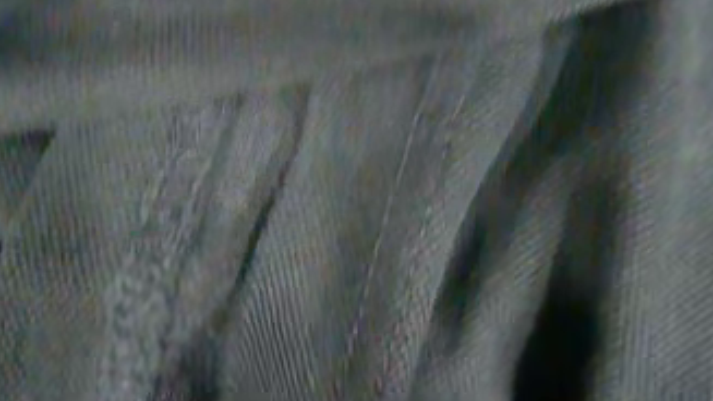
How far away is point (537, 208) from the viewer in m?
0.086

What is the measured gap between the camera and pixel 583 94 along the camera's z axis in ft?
0.274

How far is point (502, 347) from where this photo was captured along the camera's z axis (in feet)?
0.285

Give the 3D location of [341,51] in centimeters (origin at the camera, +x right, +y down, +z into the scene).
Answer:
(-0.2, -1.6, 7.6)

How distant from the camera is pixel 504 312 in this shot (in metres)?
0.086

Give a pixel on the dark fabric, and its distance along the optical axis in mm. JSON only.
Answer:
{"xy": [397, 162], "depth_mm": 83}

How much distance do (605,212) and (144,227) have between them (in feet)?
0.175

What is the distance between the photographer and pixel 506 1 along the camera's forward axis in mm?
64

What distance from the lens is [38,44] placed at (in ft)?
0.247

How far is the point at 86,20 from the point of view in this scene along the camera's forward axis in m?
0.073

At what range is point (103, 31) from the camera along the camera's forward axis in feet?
0.243

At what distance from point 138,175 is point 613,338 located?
5.9cm

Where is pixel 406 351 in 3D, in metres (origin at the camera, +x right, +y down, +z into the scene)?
(0.006, 0.018, 0.084)

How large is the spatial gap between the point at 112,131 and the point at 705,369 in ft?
0.246

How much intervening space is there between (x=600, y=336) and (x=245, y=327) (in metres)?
0.042
